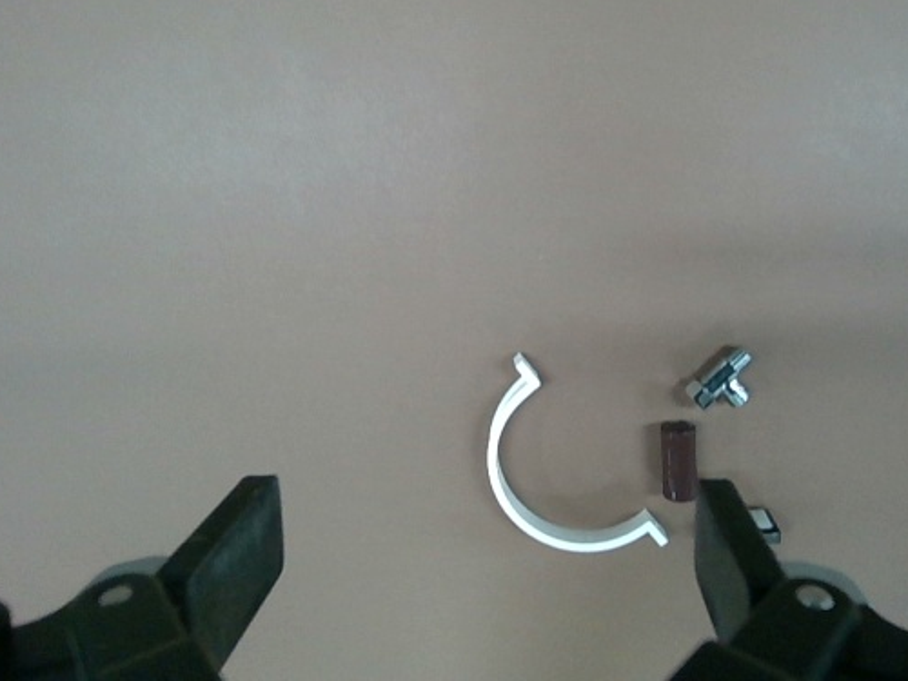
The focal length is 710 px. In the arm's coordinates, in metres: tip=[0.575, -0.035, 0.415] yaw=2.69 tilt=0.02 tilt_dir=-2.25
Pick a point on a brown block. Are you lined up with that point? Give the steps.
Brown block: at (676, 460)
Going straight down, the gripper lands at: (518, 295)
Gap right in the image ≈ 0.127 m
Gap up in the image ≈ -0.137 m
Image right, in the arm's axes = (cos(yaw), sin(yaw)) = (cos(2.69), sin(2.69)) = (-0.900, 0.436)
Image up, in the arm's axes = (-sin(yaw), cos(yaw)) = (-0.436, -0.900)
Move = gap right × image right + gap up × image up = 0.127 × (-0.900, 0.436) + (-0.137) × (-0.436, -0.900) = (-0.055, 0.179) m
Target = tip + move = (0.575, -0.035) + (-0.055, 0.179) = (0.520, 0.144) m
Length of the move = √((-0.055)² + 0.179²) = 0.187 m
Lined up (within 0.02 m)? 0.187 ≥ 0.02, so no
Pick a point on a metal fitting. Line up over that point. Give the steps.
Metal fitting: at (723, 380)
Going straight down, the gripper lands at: (518, 295)
Gap right in the image ≈ 0.166 m
Gap up in the image ≈ -0.072 m
Image right, in the arm's axes = (cos(yaw), sin(yaw)) = (cos(2.69), sin(2.69)) = (-0.900, 0.436)
Image up, in the arm's axes = (-sin(yaw), cos(yaw)) = (-0.436, -0.900)
Move = gap right × image right + gap up × image up = 0.166 × (-0.900, 0.436) + (-0.072) × (-0.436, -0.900) = (-0.118, 0.137) m
Target = tip + move = (0.575, -0.035) + (-0.118, 0.137) = (0.457, 0.102) m
Length of the move = √((-0.118)² + 0.137²) = 0.181 m
Lined up already (within 0.02 m)? 0.181 ≥ 0.02, so no
